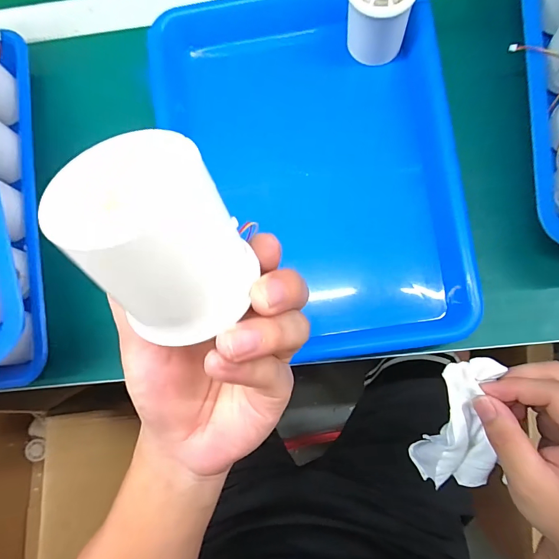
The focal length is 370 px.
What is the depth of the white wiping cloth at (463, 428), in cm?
28.8
